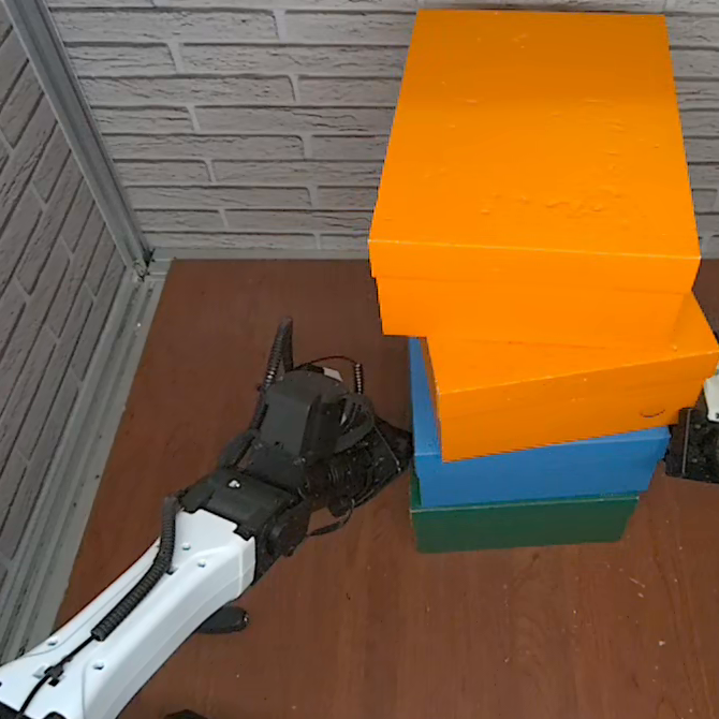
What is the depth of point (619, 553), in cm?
93.1
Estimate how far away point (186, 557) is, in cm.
53.6
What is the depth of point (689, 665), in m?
0.848
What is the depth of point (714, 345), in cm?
67.7
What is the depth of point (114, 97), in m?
1.048
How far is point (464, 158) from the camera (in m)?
0.645
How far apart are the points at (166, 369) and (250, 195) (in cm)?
29.1
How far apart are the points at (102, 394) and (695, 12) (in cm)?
95.2
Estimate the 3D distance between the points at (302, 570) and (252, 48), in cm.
65.6
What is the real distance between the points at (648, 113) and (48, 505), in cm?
88.2
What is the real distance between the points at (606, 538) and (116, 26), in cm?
87.7
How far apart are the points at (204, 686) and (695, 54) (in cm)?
95.5
